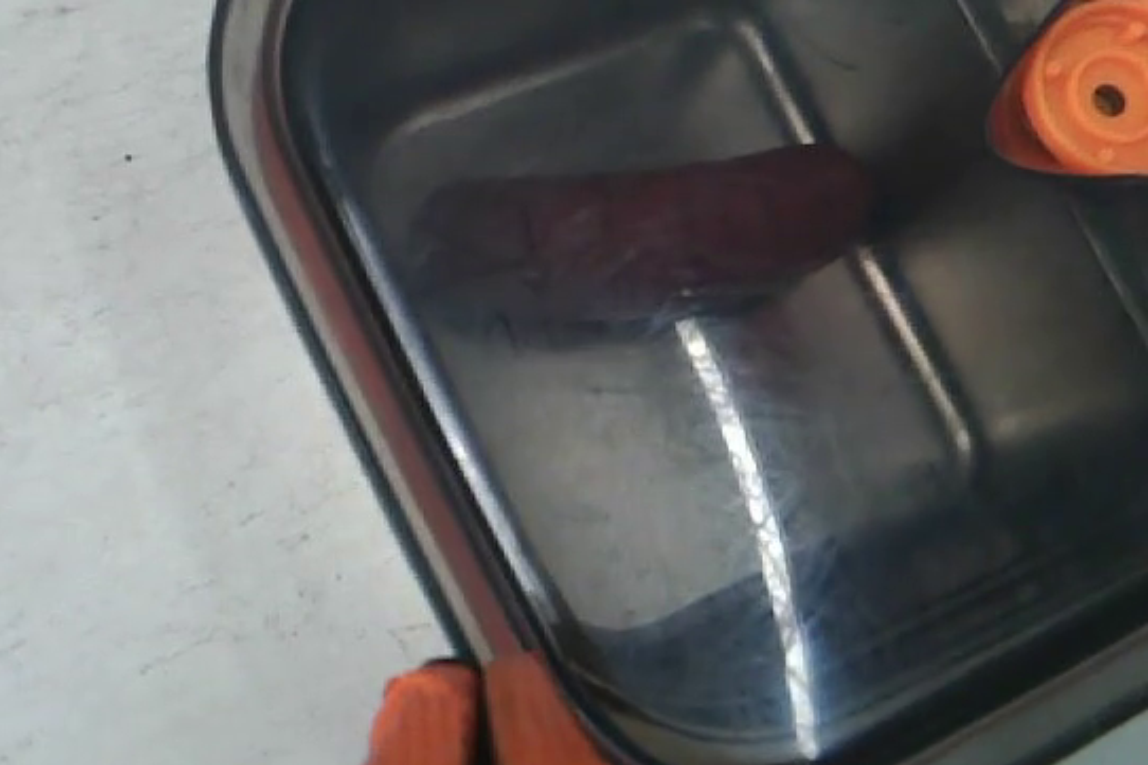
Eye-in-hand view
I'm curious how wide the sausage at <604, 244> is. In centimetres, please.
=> Measured across, the sausage at <604, 244> comes to 2.7 centimetres.
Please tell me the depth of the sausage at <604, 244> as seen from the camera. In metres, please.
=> Along the camera's viewing axis, the sausage at <604, 244> is 0.199 metres out.
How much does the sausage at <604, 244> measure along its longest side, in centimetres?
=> A ruler laid along the sausage at <604, 244> would read about 9.5 centimetres.
